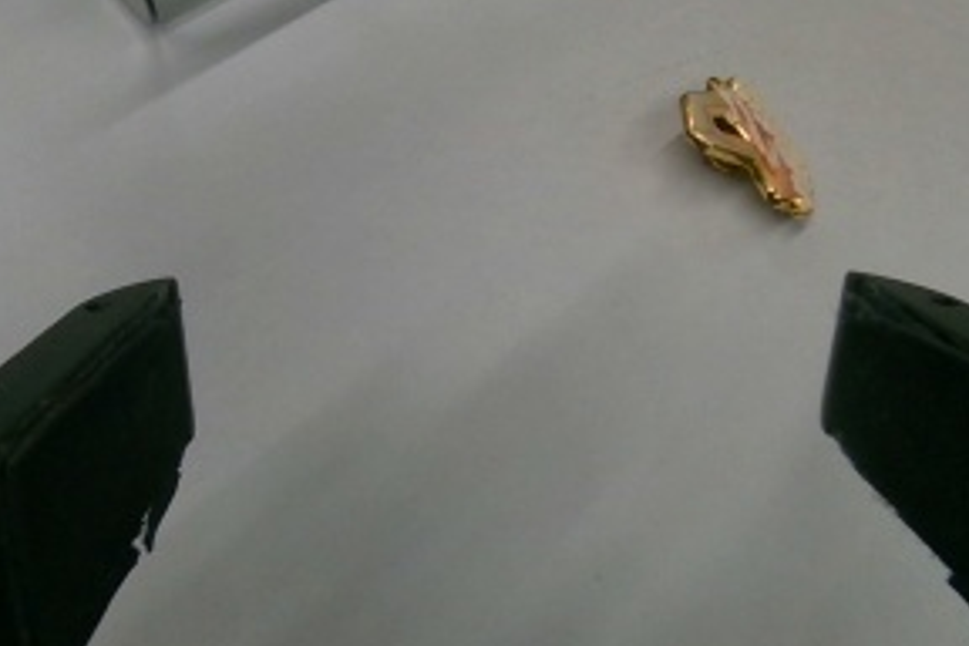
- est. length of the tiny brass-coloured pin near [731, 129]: 3 centimeters.
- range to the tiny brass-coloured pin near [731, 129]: 16 centimeters.
